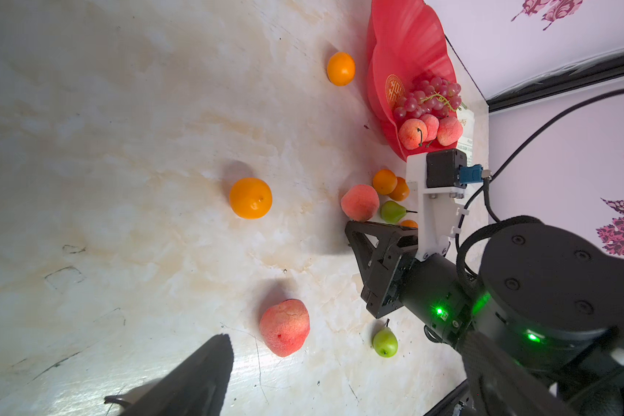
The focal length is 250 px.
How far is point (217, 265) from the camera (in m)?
0.20
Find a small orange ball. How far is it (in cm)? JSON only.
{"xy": [250, 192], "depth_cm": 18.9}
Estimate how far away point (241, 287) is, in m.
0.21
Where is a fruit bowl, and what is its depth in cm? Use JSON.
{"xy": [406, 46], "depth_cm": 39.5}
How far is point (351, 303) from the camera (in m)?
0.30
